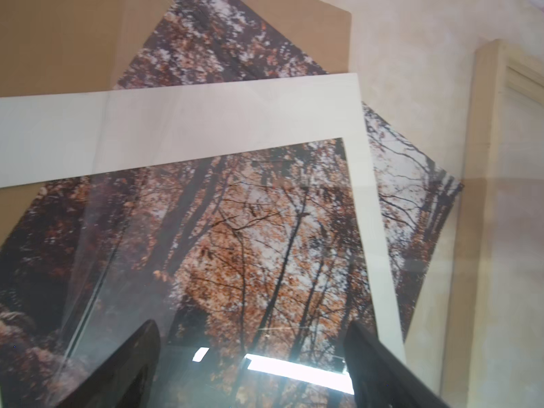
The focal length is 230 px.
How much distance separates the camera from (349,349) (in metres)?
0.093

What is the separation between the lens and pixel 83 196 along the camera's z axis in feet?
0.449

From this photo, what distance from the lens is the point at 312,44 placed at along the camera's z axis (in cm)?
20.4

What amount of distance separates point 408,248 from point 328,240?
86mm

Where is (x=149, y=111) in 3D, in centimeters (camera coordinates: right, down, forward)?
(-8.7, -6.1, 15.4)

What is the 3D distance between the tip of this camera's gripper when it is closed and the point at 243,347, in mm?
84

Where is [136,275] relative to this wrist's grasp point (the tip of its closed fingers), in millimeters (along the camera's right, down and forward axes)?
(-80, -7, 50)

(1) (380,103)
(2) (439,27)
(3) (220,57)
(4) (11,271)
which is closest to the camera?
(4) (11,271)

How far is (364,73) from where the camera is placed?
0.221 m

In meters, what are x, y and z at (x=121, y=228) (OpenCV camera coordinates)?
(-0.100, 0.015, 0.143)

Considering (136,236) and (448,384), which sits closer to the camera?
(136,236)

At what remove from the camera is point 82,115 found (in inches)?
5.51

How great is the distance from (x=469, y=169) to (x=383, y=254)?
0.131 meters

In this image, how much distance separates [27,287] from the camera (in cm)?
12.4

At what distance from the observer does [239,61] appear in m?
0.179

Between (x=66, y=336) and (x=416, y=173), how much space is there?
0.298 meters

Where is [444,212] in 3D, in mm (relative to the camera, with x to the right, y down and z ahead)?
(166, 8, 242)

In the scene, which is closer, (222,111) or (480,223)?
(222,111)

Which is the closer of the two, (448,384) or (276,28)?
(276,28)

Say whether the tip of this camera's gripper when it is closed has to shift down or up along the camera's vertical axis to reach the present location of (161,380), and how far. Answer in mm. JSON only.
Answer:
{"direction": "down", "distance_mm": 58}

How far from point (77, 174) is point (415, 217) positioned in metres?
0.276

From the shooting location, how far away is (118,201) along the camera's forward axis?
14.4 cm

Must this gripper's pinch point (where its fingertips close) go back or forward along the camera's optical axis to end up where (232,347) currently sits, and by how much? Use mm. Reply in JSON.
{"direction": "forward", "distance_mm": 67}

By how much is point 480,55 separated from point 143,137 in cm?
35.6

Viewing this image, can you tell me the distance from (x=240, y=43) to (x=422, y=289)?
0.258m

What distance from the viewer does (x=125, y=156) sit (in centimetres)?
14.7

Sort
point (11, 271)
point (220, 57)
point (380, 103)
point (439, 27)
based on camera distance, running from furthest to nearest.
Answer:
1. point (439, 27)
2. point (380, 103)
3. point (220, 57)
4. point (11, 271)
